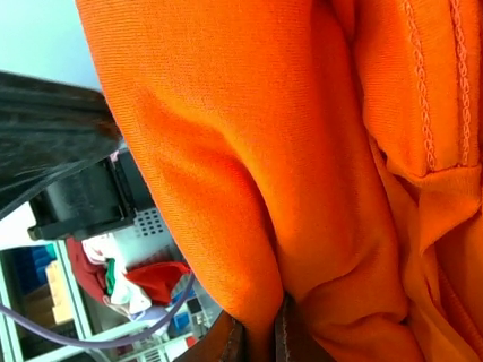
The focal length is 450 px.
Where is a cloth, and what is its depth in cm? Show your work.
Location: (161, 277)
Edges: (145, 291), (173, 261)
Size in pixels = √((173 - 145)² + (291 - 261)²) = 41 px
Real size ≈ 7.9 cm
Depth = focal length · real size / size in pixels = 450 · 7.9 / 41 = 86.7 cm
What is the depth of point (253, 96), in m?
0.10
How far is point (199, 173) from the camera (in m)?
0.11
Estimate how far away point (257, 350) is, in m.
0.12
